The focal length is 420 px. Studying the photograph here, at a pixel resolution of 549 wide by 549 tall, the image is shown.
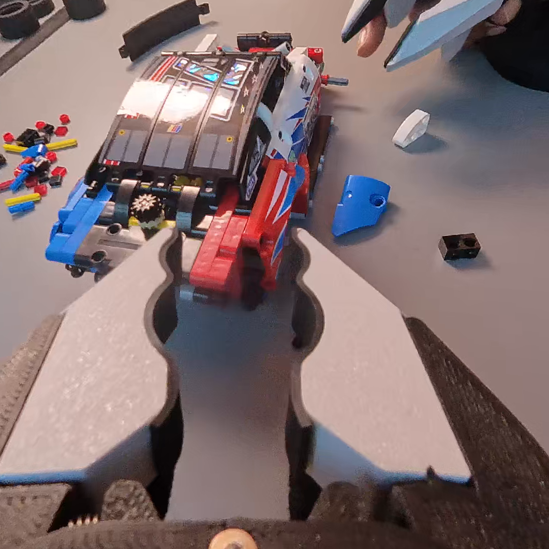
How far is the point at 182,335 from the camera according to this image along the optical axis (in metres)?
0.21

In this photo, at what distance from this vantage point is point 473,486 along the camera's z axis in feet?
0.21

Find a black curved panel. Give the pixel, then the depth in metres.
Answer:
(164,32), 0.384 metres

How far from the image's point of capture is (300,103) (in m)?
0.24

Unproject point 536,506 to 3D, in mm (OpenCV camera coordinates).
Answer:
(36, 33, 64)

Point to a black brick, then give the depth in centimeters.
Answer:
(460, 247), 21.8 centimeters

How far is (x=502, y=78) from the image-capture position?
312mm

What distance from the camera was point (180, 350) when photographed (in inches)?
7.94

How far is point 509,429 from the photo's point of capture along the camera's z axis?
74 mm

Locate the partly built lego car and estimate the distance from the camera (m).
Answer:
(207, 145), 0.191 m

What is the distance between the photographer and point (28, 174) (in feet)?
0.92

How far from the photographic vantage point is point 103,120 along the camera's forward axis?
0.32 m

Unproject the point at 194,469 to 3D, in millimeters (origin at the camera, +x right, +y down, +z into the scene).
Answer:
(-35, 81, 170)

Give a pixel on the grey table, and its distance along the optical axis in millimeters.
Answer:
[546,312], 204 millimeters
